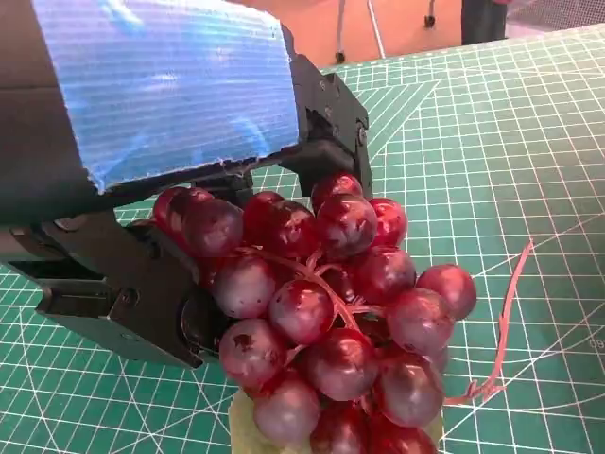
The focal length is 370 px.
direct distance the surface at (561, 424)–the surface at (86, 360):
7.4 in.
the surface at (400, 71)–the surface at (527, 213) distance:
5.7 in.
the surface at (394, 148) / the surface at (459, 140) distance:
1.4 in.
the surface at (459, 140) z distance from camera:
8.0 in.
